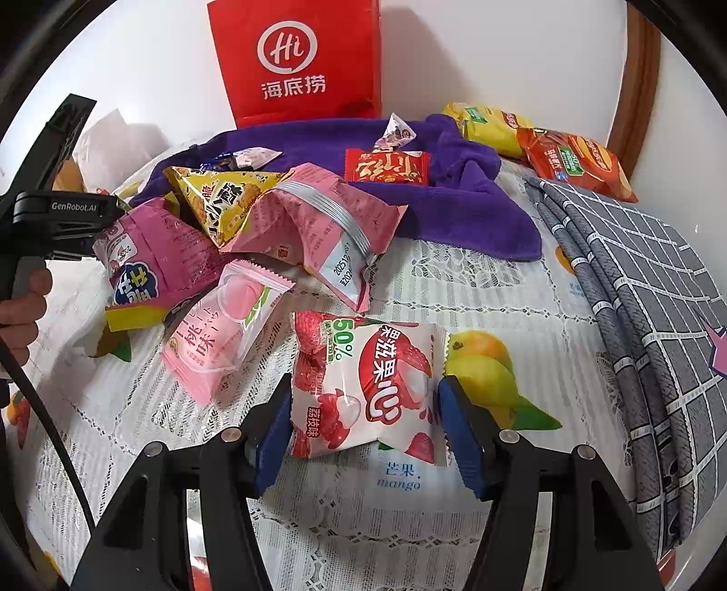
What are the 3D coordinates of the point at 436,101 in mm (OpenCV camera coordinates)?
(117, -358, 373)

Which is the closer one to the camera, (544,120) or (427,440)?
(427,440)

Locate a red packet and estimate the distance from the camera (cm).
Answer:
(386, 165), 20.2 cm

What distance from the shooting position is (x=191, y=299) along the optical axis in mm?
155

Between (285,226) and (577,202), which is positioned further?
(577,202)

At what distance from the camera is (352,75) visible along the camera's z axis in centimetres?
26.9

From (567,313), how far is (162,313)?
254mm

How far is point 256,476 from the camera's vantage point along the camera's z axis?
61 mm

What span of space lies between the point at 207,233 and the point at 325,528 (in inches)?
6.48

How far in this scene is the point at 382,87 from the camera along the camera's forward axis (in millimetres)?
364

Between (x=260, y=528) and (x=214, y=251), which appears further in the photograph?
(x=214, y=251)

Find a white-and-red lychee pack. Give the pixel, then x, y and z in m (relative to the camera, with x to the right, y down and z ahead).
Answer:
[368, 387], at (0.000, 0.028, 0.099)

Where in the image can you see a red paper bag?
(299, 59)

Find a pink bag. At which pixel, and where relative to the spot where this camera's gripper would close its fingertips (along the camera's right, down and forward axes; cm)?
[317, 232], offset (-2.6, -7.4, 0.1)

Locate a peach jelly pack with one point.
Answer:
(223, 331)

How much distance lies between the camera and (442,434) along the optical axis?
4.03 inches

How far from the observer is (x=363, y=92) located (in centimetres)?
29.1

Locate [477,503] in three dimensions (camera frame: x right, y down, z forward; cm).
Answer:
(4.3, 7.7, 8.6)

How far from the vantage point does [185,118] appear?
403 mm

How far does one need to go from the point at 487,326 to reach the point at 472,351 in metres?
0.019

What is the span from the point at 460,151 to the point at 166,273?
260 millimetres

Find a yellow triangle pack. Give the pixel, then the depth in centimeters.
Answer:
[223, 200], 14.1 centimeters

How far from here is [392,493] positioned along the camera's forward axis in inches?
3.56
